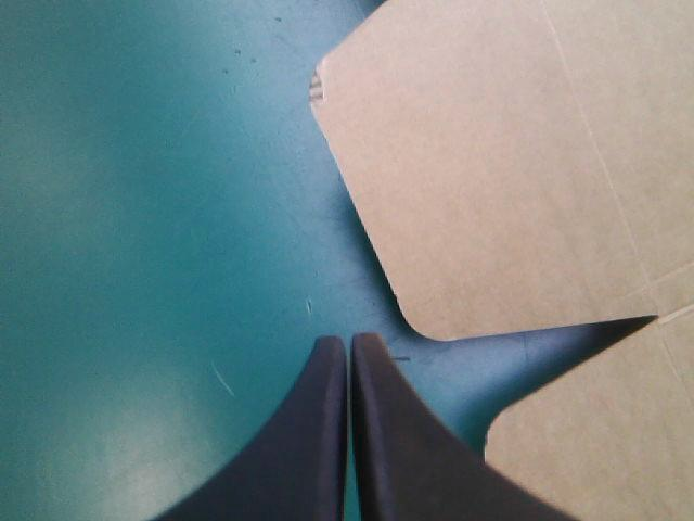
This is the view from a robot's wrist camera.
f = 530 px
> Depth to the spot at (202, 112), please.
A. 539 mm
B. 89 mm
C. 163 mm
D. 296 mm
D. 296 mm
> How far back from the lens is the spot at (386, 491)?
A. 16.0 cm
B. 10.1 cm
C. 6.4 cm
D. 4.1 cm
C. 6.4 cm
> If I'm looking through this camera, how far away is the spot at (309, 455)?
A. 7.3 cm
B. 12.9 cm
A. 7.3 cm
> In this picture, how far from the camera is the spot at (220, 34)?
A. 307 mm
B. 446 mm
A. 307 mm
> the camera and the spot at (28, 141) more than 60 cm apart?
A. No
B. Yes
A. No
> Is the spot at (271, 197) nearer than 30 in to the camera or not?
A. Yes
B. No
A. Yes
